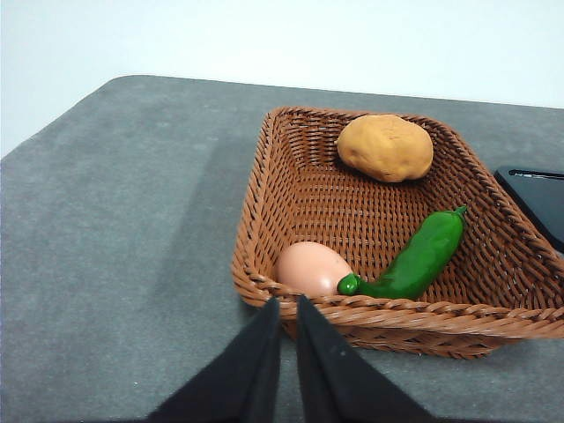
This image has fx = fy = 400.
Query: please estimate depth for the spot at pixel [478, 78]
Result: Somewhere near 71.0 cm.
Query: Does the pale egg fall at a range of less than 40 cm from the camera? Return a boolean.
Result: true
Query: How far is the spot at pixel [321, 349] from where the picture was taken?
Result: The spot at pixel [321, 349] sits about 8.8 cm away.
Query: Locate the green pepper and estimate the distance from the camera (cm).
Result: [415, 259], 27.3 cm
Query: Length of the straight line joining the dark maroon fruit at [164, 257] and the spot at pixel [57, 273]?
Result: I don't see any dark maroon fruit in this image.
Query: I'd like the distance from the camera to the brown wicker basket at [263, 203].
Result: I'd estimate 27.5 cm.
